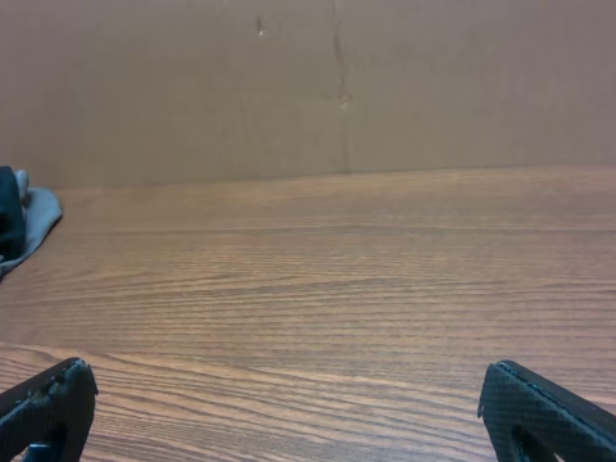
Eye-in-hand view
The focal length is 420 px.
point <474, 175> camera distance:
57.2 centimeters
point <442, 37> camera distance:
51.4 centimeters
point <594, 426> camera distance:
6.5 centimeters
point <44, 44> camera distance:
60.5 centimeters
